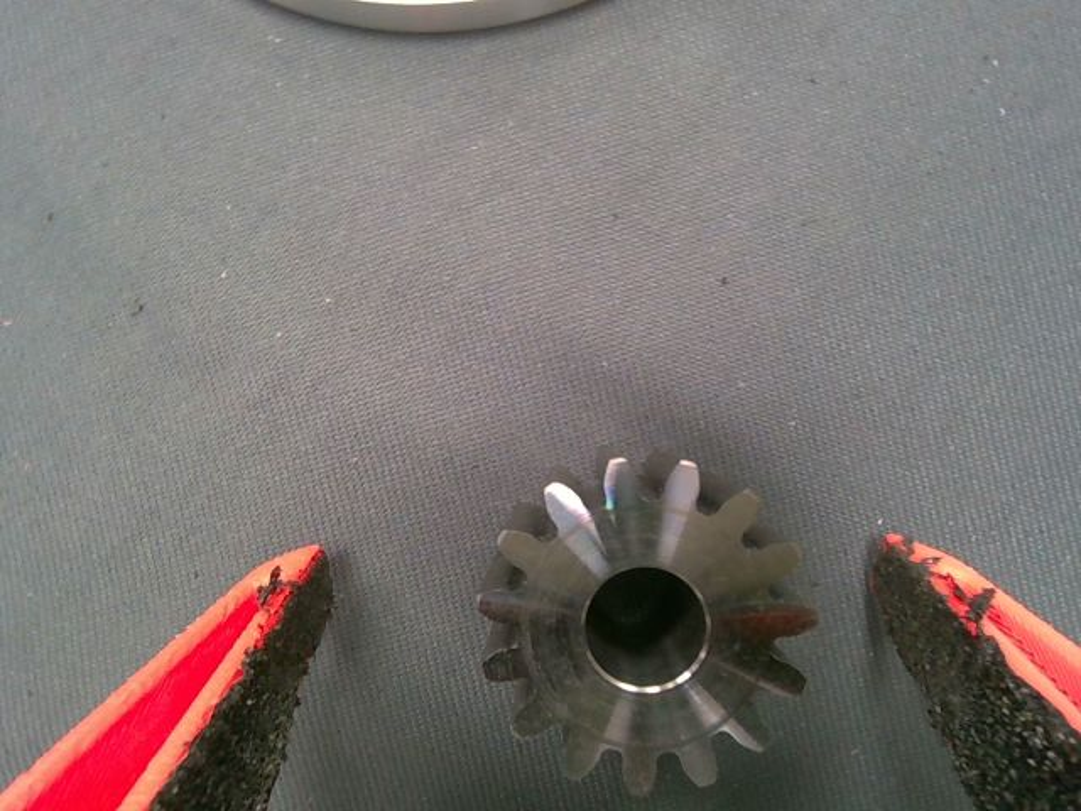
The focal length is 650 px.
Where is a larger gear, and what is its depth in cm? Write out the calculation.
Location: (696, 612)
Opposite edges: (485, 581), (782, 659)
Span in the image = √((782 − 485)² + (659 − 581)²) = 307 px
Real span ≈ 3.9 cm
Distance = focal length × real span ÷ span in the image = 650 × 3.9 ÷ 307 = 8.3 cm
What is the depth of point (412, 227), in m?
0.104
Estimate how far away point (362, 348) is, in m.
0.104
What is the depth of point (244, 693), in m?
0.072
